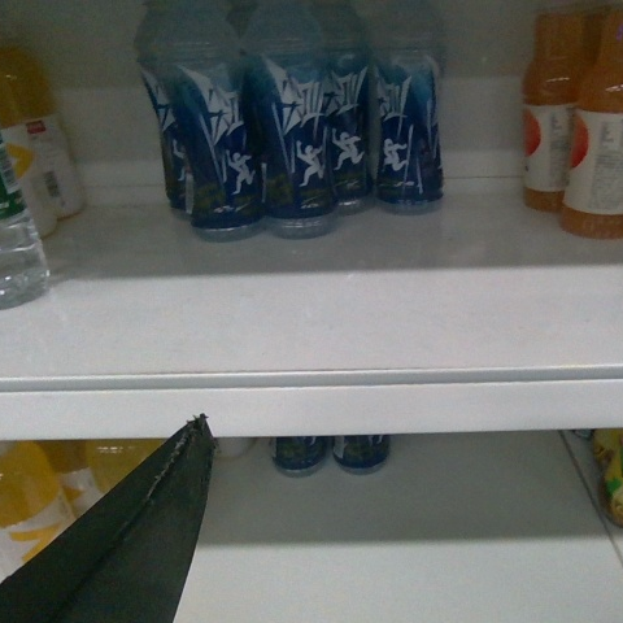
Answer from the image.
How far is the blue bottles located at 293,123 from my fingertips? (Unit: cm) Answer: About 37.6 centimeters
